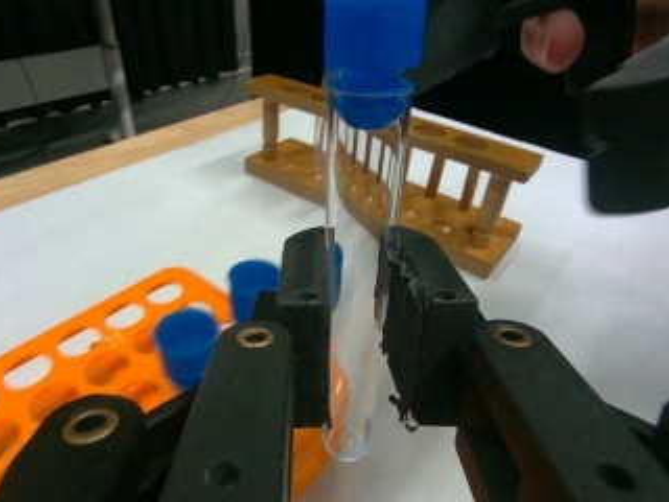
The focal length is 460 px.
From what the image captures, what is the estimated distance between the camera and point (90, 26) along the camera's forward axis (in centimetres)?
190.1

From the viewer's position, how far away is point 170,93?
92.25 inches

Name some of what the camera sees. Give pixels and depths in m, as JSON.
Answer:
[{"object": "orange rack", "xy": [28, 398], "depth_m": 0.170}, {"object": "blue-capped test tube", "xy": [362, 210], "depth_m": 0.075}]

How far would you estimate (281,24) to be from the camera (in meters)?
1.35

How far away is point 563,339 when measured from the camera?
289 millimetres

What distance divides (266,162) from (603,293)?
0.29 m

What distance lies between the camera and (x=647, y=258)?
0.37 m

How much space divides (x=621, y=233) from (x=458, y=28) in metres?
0.34

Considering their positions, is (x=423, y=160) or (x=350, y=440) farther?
(x=423, y=160)

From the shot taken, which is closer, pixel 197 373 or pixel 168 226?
pixel 197 373

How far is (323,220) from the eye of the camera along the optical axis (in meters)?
0.38

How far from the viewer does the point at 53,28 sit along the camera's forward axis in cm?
177.2

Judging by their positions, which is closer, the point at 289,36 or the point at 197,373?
the point at 197,373

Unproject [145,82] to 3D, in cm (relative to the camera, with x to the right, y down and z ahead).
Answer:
(-94.3, -83.8, 221.1)

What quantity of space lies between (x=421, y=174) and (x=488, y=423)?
0.40 m

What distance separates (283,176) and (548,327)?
0.24 metres

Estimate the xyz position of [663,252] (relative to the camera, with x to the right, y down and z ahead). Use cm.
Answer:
(26.7, 0.1, 37.9)

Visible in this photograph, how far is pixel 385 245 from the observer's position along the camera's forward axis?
0.08 metres
